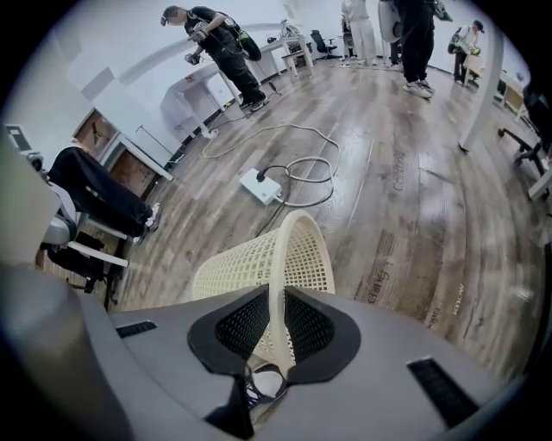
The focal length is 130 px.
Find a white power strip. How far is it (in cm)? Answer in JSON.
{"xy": [261, 184], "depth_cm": 50.8}
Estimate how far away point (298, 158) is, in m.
0.533
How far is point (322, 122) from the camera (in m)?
0.600
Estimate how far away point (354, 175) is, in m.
0.399
